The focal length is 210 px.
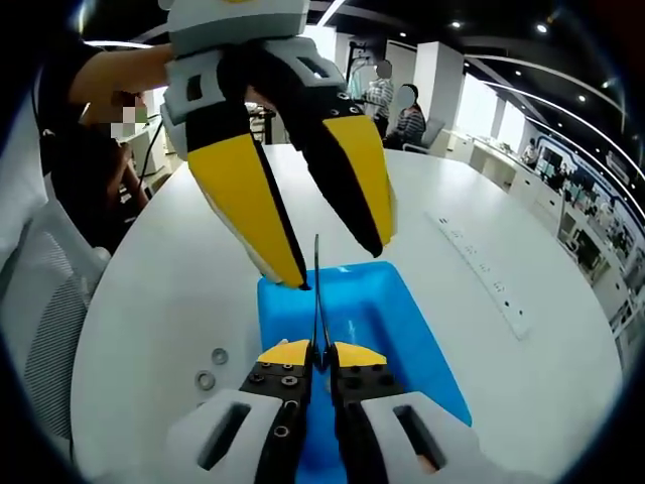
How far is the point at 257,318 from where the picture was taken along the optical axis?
19.1 cm

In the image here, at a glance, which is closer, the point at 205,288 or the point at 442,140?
the point at 205,288

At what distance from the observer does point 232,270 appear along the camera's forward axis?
232mm

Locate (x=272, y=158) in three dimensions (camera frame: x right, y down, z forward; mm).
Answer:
(-138, -239, 532)

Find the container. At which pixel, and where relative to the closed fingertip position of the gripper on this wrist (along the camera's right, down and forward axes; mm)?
[403,344], offset (65, 23, 36)

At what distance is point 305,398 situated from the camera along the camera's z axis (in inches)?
2.45

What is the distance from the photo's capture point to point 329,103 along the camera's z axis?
69 millimetres

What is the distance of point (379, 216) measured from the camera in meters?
0.072

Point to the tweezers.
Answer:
[317,292]

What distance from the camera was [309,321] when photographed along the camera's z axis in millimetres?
192

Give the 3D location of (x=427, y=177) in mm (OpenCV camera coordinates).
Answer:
(295, -195, 530)

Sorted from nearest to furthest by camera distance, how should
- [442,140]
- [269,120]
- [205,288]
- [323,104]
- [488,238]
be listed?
[323,104] → [205,288] → [488,238] → [269,120] → [442,140]

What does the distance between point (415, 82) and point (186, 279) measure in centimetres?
466.4

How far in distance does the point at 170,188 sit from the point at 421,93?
432.3 cm

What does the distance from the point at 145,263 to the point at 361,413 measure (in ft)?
1.021

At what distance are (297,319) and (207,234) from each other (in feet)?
0.623

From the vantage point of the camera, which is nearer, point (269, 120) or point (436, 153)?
point (269, 120)

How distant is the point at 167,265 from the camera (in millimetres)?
224

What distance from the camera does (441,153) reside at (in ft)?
10.683
